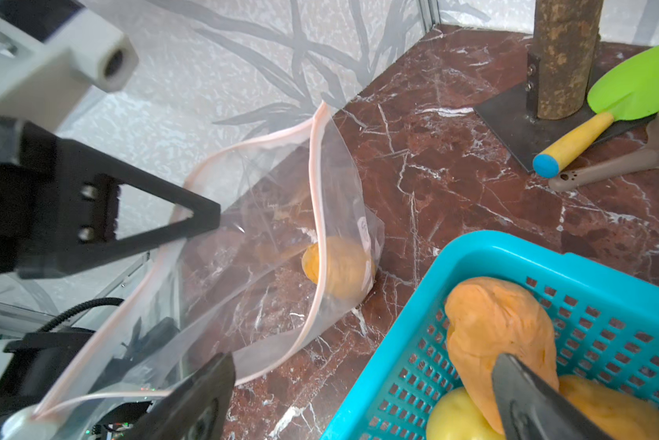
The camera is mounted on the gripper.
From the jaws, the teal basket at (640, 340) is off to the right as seen in the photo.
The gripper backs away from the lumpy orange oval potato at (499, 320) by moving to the left.
